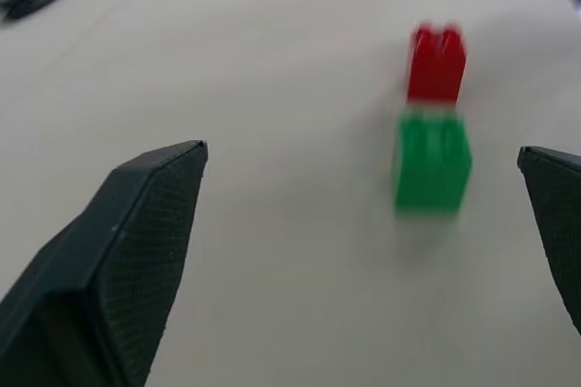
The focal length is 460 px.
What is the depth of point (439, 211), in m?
0.214
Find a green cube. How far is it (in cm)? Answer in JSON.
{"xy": [432, 165], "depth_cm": 20.2}
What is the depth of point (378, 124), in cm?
26.5
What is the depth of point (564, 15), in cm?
35.7
